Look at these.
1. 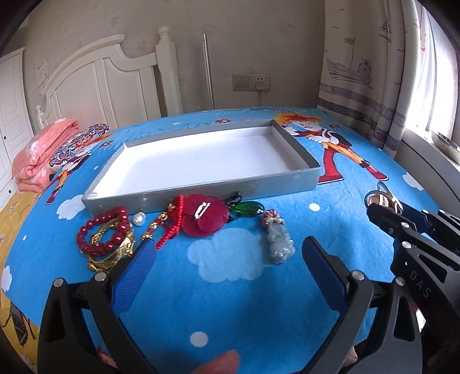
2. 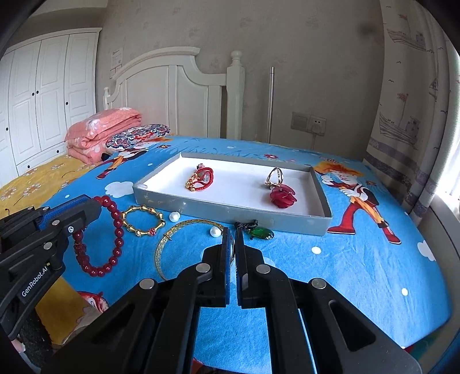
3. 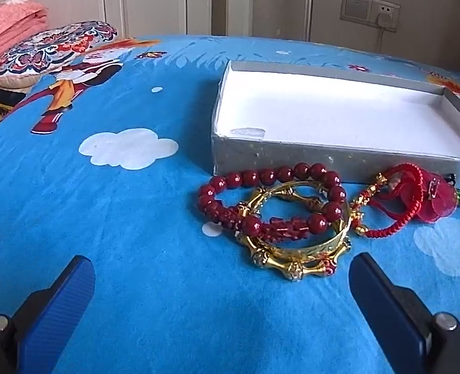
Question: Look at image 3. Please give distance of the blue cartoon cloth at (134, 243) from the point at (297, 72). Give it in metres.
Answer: 0.263

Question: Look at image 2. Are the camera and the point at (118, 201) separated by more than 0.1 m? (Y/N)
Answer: Y

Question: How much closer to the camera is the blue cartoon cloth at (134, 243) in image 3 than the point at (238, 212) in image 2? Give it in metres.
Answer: 0.045

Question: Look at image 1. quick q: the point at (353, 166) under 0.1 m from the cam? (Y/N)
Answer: N

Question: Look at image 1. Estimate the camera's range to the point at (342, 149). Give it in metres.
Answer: 0.280

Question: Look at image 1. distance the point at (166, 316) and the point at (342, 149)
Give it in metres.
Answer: 0.358

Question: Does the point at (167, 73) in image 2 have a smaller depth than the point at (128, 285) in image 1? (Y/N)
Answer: N

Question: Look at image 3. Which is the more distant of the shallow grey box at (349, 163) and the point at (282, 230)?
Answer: shallow grey box at (349, 163)

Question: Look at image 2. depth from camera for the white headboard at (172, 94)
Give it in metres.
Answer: 0.984

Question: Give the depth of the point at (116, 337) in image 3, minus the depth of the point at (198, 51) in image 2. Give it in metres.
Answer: -0.675

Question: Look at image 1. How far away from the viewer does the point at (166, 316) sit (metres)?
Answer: 0.102

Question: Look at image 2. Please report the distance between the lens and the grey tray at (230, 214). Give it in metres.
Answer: 0.224

